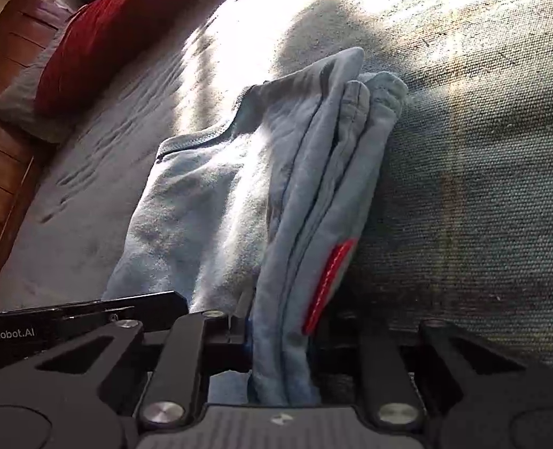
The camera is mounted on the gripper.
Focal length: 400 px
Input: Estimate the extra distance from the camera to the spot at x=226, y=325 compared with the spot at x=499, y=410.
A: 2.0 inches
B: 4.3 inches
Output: A
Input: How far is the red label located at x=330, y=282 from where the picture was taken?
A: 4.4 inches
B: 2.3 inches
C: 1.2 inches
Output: A
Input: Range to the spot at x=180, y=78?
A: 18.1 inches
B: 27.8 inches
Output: A
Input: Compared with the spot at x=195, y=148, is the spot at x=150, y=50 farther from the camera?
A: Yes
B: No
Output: A
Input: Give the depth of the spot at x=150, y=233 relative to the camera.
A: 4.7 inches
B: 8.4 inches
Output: B
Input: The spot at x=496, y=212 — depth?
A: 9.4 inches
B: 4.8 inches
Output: B
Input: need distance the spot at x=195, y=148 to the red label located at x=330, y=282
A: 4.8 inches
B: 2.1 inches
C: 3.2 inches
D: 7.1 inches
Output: D
